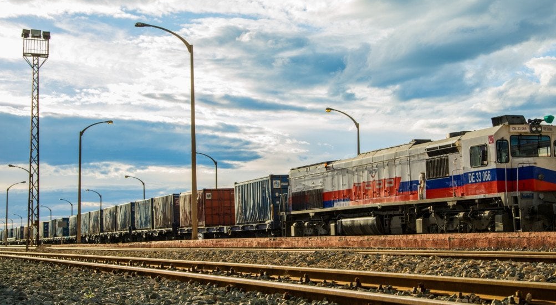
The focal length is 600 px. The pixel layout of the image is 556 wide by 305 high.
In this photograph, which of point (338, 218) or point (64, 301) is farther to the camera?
point (338, 218)

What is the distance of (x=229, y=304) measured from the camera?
807cm

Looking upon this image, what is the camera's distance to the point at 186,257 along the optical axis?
18.3m

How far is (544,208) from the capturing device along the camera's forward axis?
17506 mm

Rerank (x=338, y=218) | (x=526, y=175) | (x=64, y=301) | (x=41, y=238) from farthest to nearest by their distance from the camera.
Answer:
(x=41, y=238) → (x=338, y=218) → (x=526, y=175) → (x=64, y=301)

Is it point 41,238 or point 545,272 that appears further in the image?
point 41,238

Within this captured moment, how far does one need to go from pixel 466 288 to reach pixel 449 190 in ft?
42.2

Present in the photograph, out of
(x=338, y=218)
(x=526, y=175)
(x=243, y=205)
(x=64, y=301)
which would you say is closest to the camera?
(x=64, y=301)

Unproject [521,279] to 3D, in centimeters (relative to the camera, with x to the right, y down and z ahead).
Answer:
(348, 181, 861)

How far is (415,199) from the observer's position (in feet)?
69.9

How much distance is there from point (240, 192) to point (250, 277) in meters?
25.1

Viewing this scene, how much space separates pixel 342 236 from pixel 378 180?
12.2ft

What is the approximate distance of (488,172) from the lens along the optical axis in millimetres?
18348

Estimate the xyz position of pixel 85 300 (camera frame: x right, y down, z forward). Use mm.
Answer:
(-2914, 2242, 9158)

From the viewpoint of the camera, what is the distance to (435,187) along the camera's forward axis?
2038 centimetres

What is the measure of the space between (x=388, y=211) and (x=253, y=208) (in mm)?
12461

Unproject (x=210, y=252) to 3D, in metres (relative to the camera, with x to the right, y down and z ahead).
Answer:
(-2.15, 3.19, 19.18)

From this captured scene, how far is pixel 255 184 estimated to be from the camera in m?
33.9

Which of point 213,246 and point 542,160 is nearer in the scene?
point 542,160

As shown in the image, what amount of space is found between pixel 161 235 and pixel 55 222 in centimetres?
3195

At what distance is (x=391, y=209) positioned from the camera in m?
22.6

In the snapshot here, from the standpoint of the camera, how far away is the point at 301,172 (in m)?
29.0

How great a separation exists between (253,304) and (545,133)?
1423 cm
